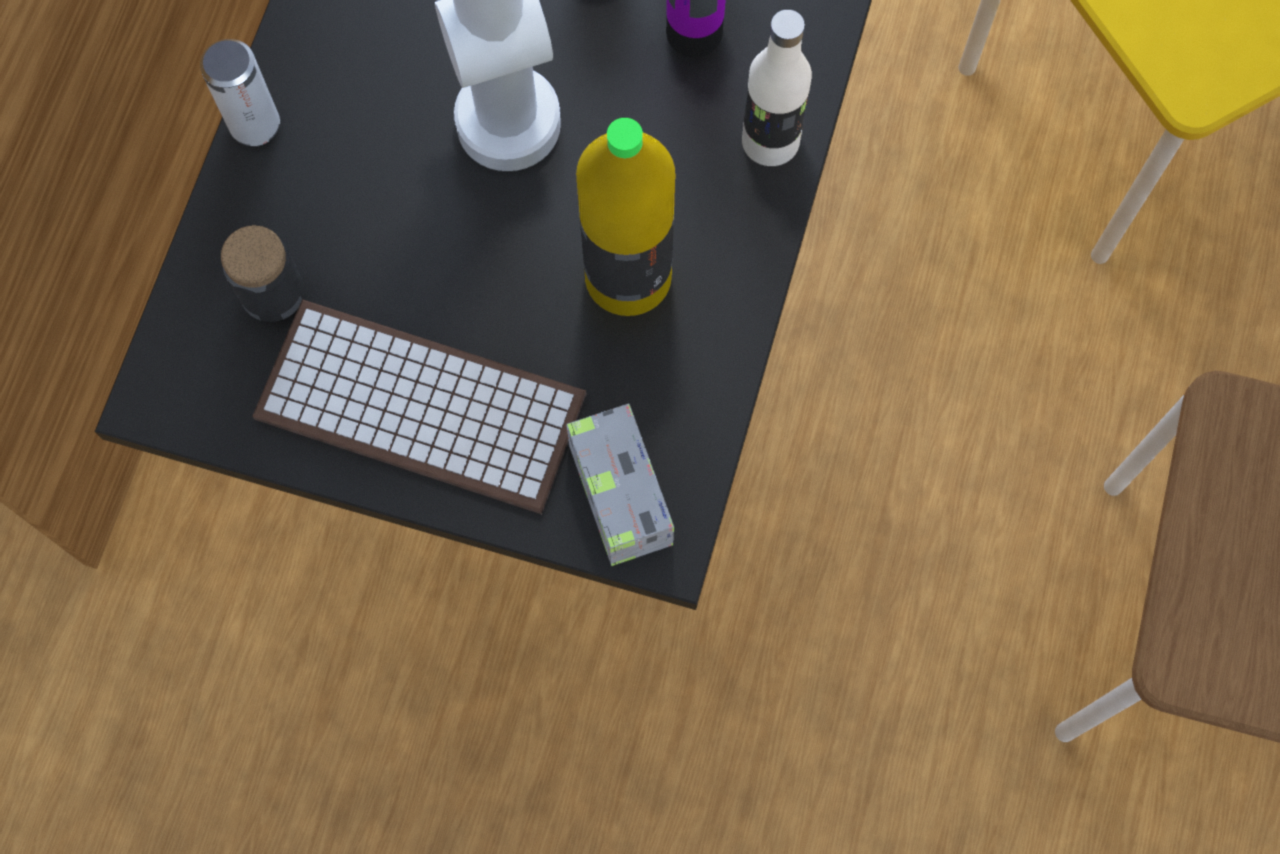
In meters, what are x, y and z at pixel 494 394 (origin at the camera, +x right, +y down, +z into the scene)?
(-0.143, -0.032, 1.736)

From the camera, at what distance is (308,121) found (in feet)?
6.043

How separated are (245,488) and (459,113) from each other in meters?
1.030

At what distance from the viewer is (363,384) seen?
173.9cm

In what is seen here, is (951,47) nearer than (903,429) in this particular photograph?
No

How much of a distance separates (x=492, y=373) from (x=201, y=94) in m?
1.003

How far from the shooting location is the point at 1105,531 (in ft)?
8.635

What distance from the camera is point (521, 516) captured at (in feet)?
5.619

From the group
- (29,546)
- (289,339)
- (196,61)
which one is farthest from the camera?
(29,546)

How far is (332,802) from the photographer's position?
8.253ft

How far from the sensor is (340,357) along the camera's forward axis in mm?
1748

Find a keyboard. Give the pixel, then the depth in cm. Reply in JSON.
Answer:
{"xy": [420, 406], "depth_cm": 172.9}

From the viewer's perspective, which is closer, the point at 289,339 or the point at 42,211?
the point at 289,339

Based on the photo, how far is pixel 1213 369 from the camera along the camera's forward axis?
8.887 ft

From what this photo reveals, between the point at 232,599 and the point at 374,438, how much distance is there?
3.206 ft

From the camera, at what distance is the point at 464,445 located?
5.632ft

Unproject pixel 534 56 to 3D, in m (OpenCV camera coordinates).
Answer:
(-0.098, -0.345, 1.645)

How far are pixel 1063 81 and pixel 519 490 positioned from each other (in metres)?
1.535
